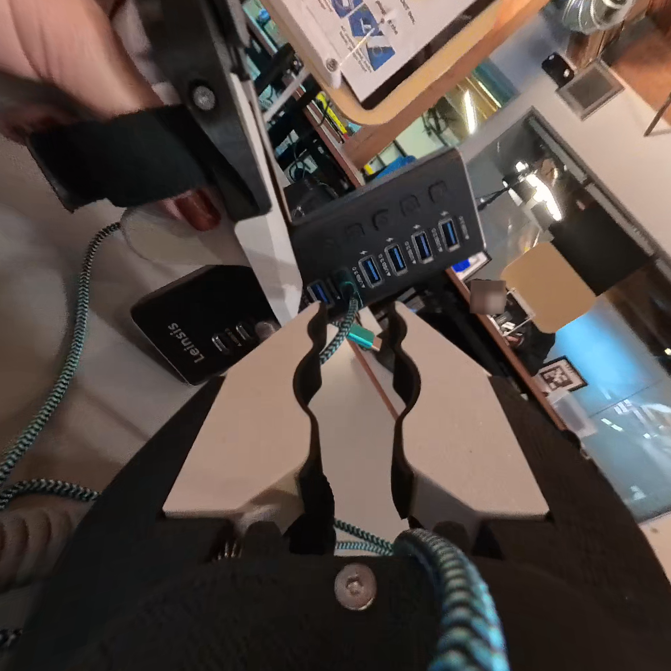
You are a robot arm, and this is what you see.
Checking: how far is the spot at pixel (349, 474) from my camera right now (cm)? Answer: 26.8 centimetres.
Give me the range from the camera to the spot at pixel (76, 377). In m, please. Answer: 0.153 metres.
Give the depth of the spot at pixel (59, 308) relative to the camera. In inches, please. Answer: 6.5 inches.
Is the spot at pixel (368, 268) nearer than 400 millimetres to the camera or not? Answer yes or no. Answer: Yes.
